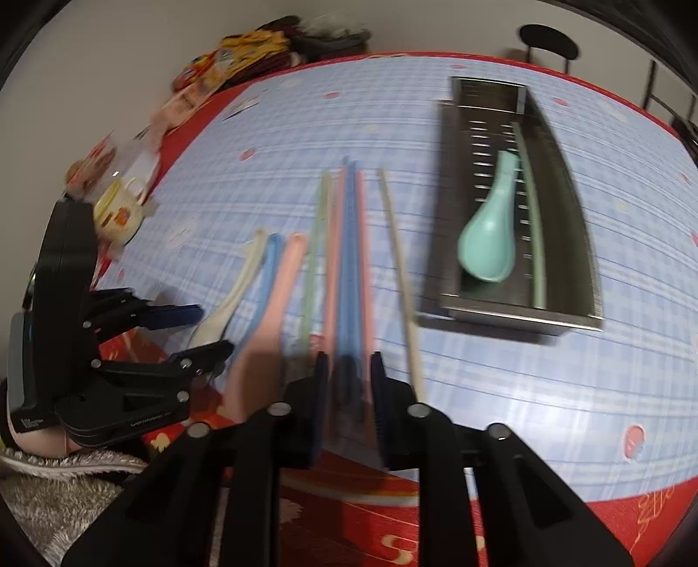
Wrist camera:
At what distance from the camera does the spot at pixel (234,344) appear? Around 7.6 inches
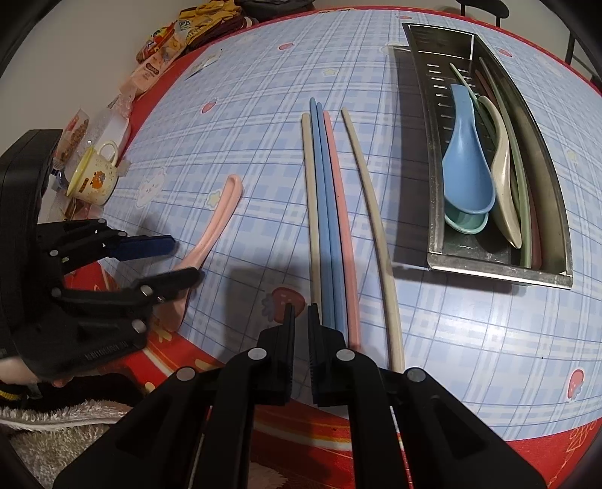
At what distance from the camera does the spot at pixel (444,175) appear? Around 4.3 inches
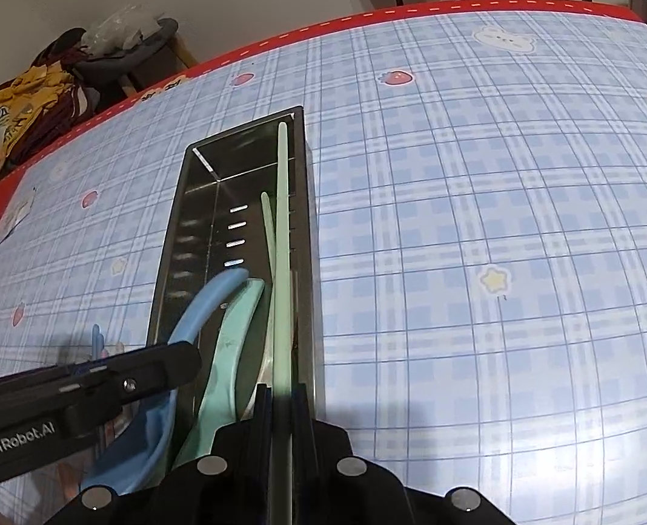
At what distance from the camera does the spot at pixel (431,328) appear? Around 7.3 inches
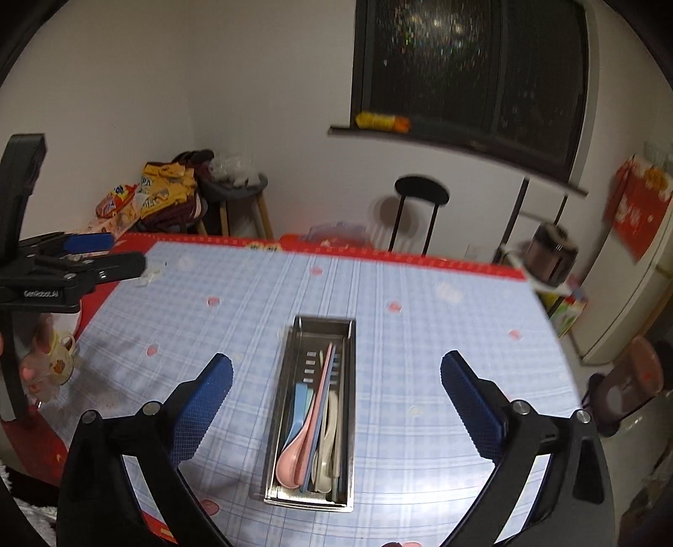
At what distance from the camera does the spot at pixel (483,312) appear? Around 18.7 inches
